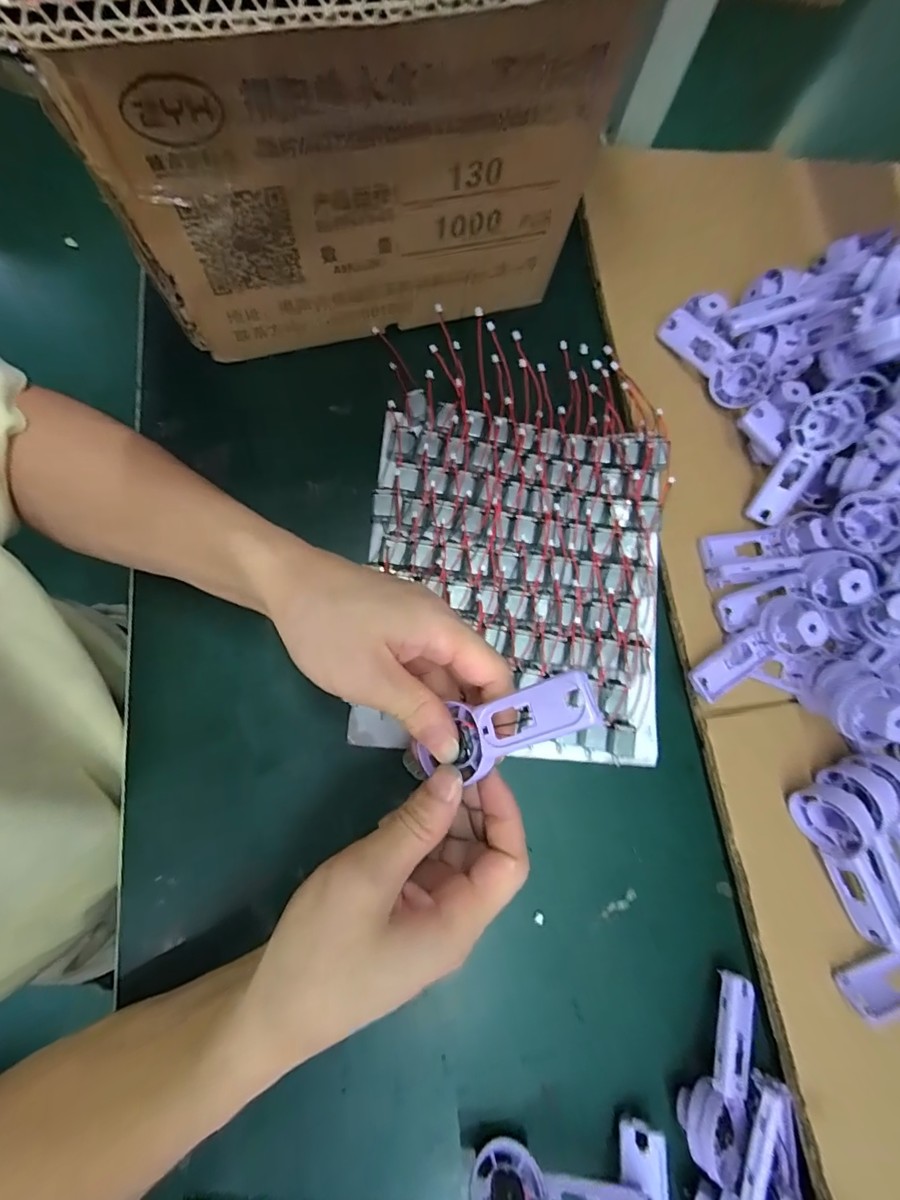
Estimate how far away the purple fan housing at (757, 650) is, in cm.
30.9
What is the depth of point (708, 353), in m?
0.359
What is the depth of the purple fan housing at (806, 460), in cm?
33.6
